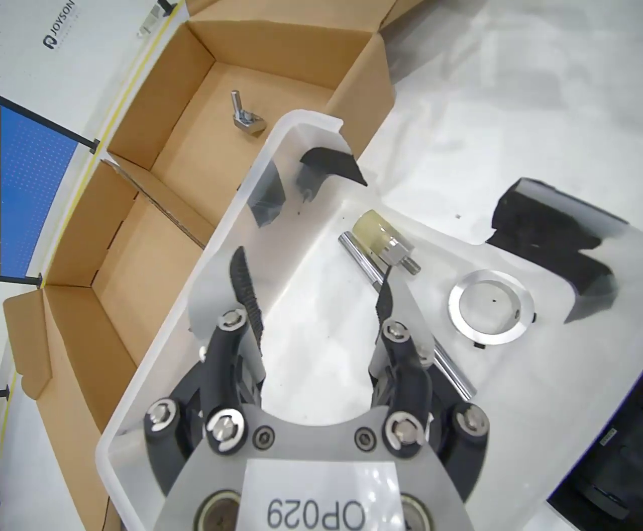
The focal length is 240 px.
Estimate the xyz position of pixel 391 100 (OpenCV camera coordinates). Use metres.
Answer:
(0.074, -0.158, 0.218)

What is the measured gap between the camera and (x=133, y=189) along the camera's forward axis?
373 millimetres

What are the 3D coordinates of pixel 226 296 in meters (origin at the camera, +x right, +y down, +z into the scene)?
(-0.028, 0.009, 0.079)

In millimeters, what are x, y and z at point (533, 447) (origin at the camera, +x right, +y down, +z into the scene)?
(144, 115, 141)

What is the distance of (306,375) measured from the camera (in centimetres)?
21.3

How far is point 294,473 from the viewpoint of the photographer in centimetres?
4.9

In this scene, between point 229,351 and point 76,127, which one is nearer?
point 229,351

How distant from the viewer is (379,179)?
0.713ft

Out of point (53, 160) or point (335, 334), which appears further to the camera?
point (53, 160)

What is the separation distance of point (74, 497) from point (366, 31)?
670 millimetres

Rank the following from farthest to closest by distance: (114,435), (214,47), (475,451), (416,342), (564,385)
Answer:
(214,47) > (114,435) > (564,385) > (416,342) > (475,451)

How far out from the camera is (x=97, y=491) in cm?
24.8

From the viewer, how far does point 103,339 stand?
31.9 cm

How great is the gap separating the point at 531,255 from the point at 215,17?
1.355ft

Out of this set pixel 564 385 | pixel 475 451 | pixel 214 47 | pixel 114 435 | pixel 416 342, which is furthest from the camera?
pixel 214 47

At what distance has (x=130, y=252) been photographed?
1.188 ft

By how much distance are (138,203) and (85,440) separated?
1.087ft

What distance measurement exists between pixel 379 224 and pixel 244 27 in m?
0.277

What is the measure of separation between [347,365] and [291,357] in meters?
0.054

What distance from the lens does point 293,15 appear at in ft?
0.698

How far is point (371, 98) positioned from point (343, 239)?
0.120 meters

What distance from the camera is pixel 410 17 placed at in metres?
0.232

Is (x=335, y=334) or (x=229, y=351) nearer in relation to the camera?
(x=229, y=351)
